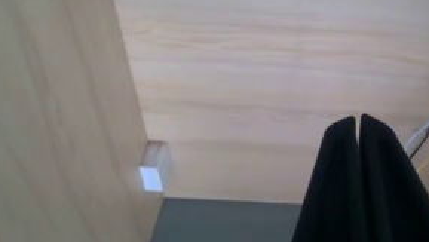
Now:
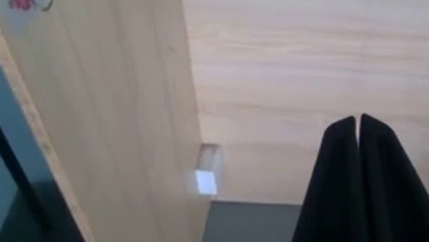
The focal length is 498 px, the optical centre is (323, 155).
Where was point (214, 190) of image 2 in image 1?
[160, 187]
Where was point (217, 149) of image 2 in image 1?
[163, 146]
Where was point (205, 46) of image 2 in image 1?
[140, 43]
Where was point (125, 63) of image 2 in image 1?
[26, 57]
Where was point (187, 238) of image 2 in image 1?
[129, 234]
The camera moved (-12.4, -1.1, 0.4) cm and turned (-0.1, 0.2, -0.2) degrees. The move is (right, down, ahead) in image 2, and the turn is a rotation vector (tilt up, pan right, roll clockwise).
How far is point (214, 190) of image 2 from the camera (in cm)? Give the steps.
Same point in image 1: (160, 187)
Lens distortion: small
With the camera's turn undone = (160, 187) rotated by (0.1, -0.2, 0.2) degrees = (158, 186)
Disparity in x = 158 − 214 = -56 px
Pixels from centre = 158 − 323 = -165 px
Depth = (focal length × move right − pixels from centre × move ahead) / disparity = (498 × (-12.4) − (-165) × 0.4) / (-56) = (-6175.2 − (-66)) / (-56) = -6109.2 / (-56) = 109.1 cm
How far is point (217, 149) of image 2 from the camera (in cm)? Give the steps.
Same point in image 1: (163, 146)
Lens distortion: small
With the camera's turn undone = (163, 146) rotated by (0.1, -0.2, 0.2) degrees = (161, 145)
Disparity in x = 161 − 217 = -56 px
Pixels from centre = 161 − 323 = -162 px
Depth = (focal length × move right − pixels from centre × move ahead) / disparity = (498 × (-12.4) − (-162) × 0.4) / (-56) = (-6175.2 − (-64.8)) / (-56) = -6110.4 / (-56) = 109.1 cm
